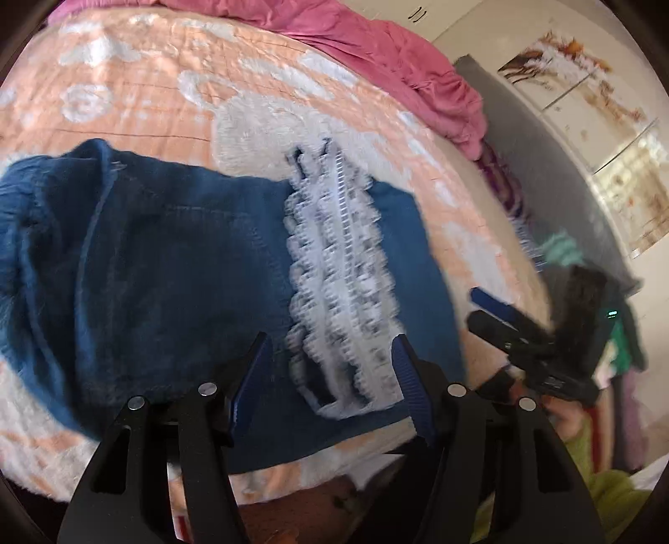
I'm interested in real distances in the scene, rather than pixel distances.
Quick check: how far is point x=385, y=400 from point x=434, y=335? Reply in plain English.
Close to 97 millimeters.
Which one's nearer, point x=541, y=229 or point x=385, y=400? Reply in plain English.
Looks like point x=385, y=400.
what is distance of point x=219, y=127 to the camera
Reply in plain English.
Roughly 190 millimeters.
Distance of point x=434, y=335 from the lens? Reply in plain English.
It's 214 millimeters away.
Report the depth value at point x=373, y=147. Reply in plain English.
Approximately 361 millimeters.
Is point x=287, y=397 less than 88 millimeters away from where the picture was taken? (Y/N)
N
Point x=520, y=266 — depth? Reply in plain English.
687 millimeters, roughly.
